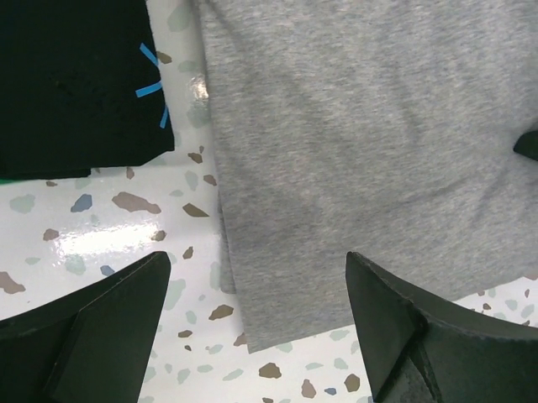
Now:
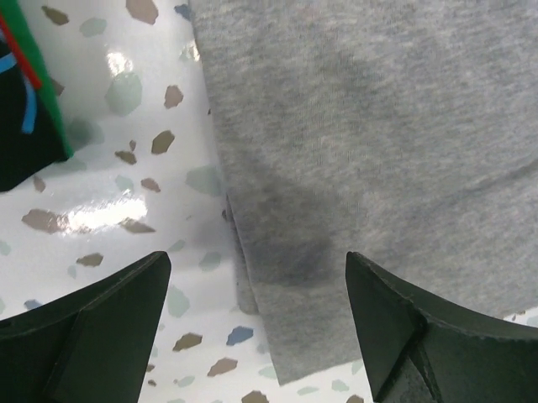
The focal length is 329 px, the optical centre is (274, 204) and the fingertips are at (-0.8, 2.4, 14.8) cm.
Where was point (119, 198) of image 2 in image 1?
[186, 188]
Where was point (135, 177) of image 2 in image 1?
[200, 173]
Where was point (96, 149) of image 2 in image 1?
[175, 150]
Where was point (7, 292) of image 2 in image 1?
[90, 258]
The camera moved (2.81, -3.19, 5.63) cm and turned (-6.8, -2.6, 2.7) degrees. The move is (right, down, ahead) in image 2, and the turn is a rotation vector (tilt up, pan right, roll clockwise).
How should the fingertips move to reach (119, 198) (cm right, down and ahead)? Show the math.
Same point in image 1: (186, 188)
Lens distortion: small
With the camera's turn undone = (186, 188) rotated by (6.8, 2.6, -2.7) degrees = (199, 153)
Parallax in x = 199 − 119 = 80 px
Pixels from centre = 199 − 274 = -75 px
Depth = (focal length × move right − pixels from centre × move ahead) ÷ parallax = (329 × 2.81 − (-75) × 5.63) ÷ 80 = (924.49 − (-422.25)) ÷ 80 = 1346.74 ÷ 80 = 16.8 cm
Right of the camera = (x − centre x) × depth ÷ focal length = (119 − 274) × 16.8 ÷ 329 = -7.9 cm
Down from the camera = (y − centre y) × depth ÷ focal length = (198 − 204) × 16.8 ÷ 329 = -0.3 cm
Offset = (right, down, depth) − fingertips = (-7.9, -0.3, 16.8) − (-0.8, 2.4, 14.8) = (-7.1, -2.7, 2.0) cm
Between the fingers? no
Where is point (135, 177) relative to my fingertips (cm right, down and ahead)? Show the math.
Same point in image 1: (200, 173)
Lens distortion: small
With the camera's turn undone = (200, 173) rotated by (6.8, 2.6, -2.7) degrees = (212, 137)
Parallax in x = 212 − 135 = 77 px
Pixels from centre = 212 − 274 = -62 px
Depth = (focal length × move right − pixels from centre × move ahead) ÷ parallax = (329 × 2.81 − (-62) × 5.63) ÷ 77 = (924.49 − (-349.06)) ÷ 77 = 1273.55 ÷ 77 = 16.5 cm
Right of the camera = (x − centre x) × depth ÷ focal length = (135 − 274) × 16.5 ÷ 329 = -7.0 cm
Down from the camera = (y − centre y) × depth ÷ focal length = (177 − 204) × 16.5 ÷ 329 = -1.4 cm
Offset = (right, down, depth) − fingertips = (-7.0, -1.4, 16.5) − (-0.8, 2.4, 14.8) = (-6.2, -3.8, 1.7) cm
Between the fingers? no
